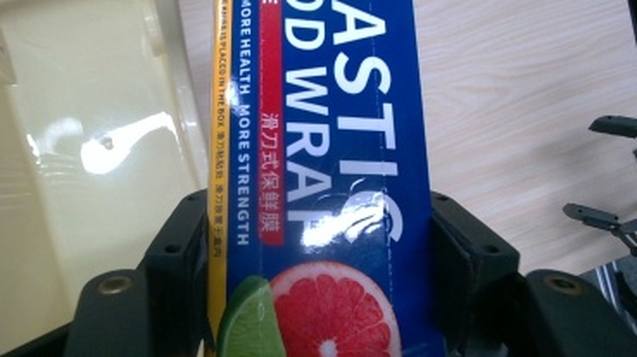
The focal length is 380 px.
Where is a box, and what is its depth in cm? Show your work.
Position in the image: (320, 204)
Endpoints: (209, 190), (428, 190)
Apparent span = 428 - 209 = 219 px
True span ≈ 5.3 cm
Distance = focal length * true span / apparent span = 380 * 5.3 / 219 = 9.2 cm
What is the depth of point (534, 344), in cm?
6.4
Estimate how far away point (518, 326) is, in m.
0.07
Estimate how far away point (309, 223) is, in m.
0.09
